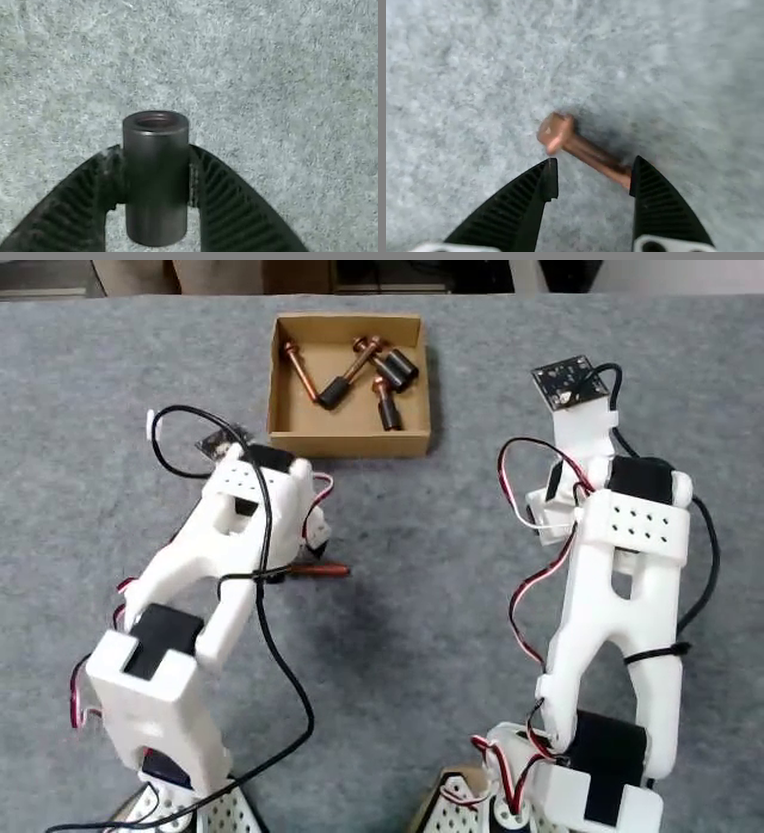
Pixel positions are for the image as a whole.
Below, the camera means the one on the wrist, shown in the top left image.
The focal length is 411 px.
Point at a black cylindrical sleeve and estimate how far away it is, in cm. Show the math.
Position in the image: (156, 191)
Edges: (156, 110), (156, 245)
Span in pixels = 245 - 110 = 135 px
True span ≈ 4.3 cm
Depth = focal length × true span / span in pixels = 411 × 4.3 / 135 = 13.1 cm
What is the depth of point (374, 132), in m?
0.232
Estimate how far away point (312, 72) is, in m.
0.220
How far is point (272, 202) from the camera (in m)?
0.230
